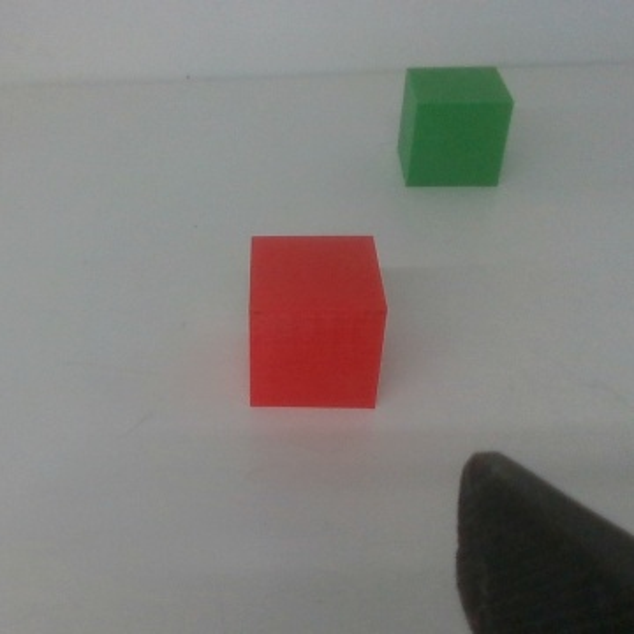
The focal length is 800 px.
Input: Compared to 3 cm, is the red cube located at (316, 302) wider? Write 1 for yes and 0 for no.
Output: 1
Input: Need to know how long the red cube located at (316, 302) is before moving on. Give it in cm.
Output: about 6.8 cm
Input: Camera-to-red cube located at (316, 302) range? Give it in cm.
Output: about 29.1 cm
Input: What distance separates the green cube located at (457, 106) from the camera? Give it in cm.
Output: about 42.2 cm
